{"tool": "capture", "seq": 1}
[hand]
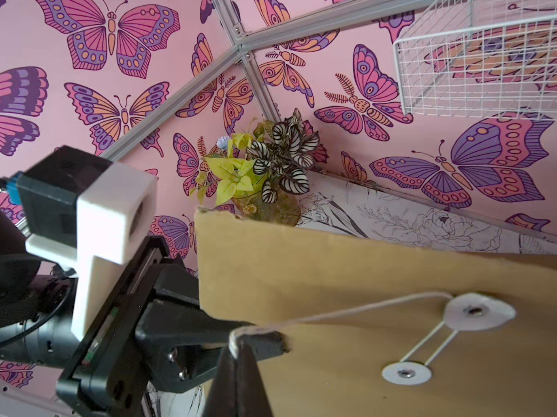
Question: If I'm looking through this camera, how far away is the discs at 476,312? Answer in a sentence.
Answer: It's 5.0 inches away.

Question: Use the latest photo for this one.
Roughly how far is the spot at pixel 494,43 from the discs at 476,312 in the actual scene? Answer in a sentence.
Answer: My estimate is 17.0 inches.

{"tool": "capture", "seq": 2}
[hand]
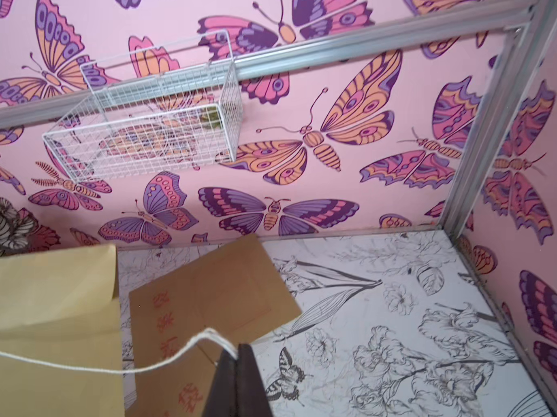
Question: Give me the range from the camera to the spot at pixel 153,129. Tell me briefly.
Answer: About 21.0 inches from the camera.

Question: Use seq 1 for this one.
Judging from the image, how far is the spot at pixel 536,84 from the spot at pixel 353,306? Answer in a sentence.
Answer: They're about 18.1 inches apart.

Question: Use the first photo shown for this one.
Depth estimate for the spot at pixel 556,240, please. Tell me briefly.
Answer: Roughly 20.6 inches from the viewpoint.

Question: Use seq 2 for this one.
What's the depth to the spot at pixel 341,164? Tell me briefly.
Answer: Roughly 23.8 inches.

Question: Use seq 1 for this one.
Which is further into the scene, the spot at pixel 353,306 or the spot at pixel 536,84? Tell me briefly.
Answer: The spot at pixel 536,84, by depth.

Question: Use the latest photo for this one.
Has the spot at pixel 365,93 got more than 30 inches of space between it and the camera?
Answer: No

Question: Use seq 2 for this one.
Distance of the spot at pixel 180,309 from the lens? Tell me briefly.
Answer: Around 22.8 inches.

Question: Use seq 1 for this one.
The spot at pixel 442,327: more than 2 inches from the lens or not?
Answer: Yes

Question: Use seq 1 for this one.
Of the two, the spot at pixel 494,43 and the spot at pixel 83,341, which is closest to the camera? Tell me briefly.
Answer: The spot at pixel 83,341, by the look of it.

